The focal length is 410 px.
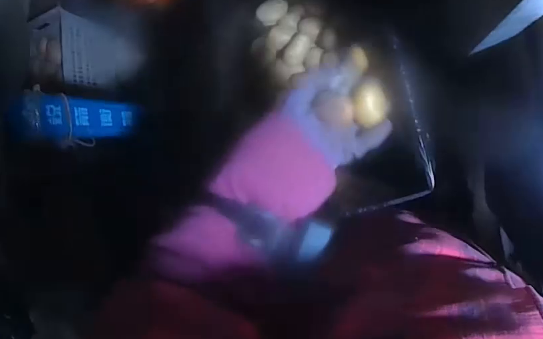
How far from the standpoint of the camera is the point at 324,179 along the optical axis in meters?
0.398

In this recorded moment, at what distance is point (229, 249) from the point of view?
0.348m

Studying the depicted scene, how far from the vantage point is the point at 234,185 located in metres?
0.365

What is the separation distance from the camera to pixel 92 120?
0.673m

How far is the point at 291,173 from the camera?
38.2 cm

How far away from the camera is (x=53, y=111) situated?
0.576 m

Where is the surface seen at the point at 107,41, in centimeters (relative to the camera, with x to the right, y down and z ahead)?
(-60.4, -41.0, 133.5)

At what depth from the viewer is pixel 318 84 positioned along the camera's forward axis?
415 millimetres

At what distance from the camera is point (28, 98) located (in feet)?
1.751

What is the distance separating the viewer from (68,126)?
0.610m
